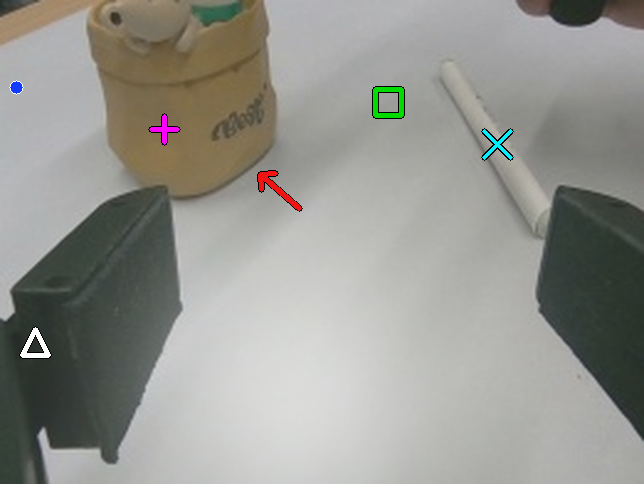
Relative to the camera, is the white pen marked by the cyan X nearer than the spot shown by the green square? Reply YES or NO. YES
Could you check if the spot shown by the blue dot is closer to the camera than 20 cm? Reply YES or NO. NO
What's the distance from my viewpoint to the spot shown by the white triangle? The spot shown by the white triangle sits about 7.4 cm away.
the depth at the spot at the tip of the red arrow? Close to 27.4 cm.
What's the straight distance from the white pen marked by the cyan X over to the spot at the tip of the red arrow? Around 12.0 cm.
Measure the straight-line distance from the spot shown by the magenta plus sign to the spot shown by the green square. They're about 14.0 cm apart.
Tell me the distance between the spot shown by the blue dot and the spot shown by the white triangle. About 32.9 cm.
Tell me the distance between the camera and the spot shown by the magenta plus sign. About 23.5 cm.
